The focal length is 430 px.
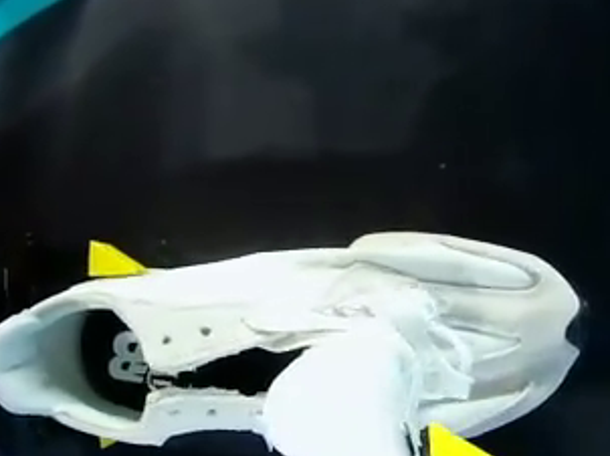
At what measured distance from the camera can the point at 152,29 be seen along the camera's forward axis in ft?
0.954

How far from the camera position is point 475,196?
219mm

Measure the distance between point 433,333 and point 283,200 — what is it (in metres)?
0.132

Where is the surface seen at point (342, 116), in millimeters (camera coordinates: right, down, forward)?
(20, -66, 244)

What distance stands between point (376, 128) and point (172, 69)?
15.5cm

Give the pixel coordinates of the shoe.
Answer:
(207, 368)

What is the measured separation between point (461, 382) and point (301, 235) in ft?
0.418

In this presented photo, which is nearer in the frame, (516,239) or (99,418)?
(99,418)

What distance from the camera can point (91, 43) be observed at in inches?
12.20

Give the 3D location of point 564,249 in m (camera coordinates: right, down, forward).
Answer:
(0.142, 0.010, 0.203)

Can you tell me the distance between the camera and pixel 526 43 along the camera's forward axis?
21.7 cm

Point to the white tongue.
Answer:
(348, 402)

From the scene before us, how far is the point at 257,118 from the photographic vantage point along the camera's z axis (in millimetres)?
258

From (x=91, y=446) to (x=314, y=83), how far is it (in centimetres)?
31.7

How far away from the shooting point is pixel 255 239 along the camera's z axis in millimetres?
252

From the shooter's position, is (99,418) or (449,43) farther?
(449,43)

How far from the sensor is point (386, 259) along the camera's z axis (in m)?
0.164

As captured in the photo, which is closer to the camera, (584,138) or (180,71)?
(584,138)

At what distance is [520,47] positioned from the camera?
8.59 inches
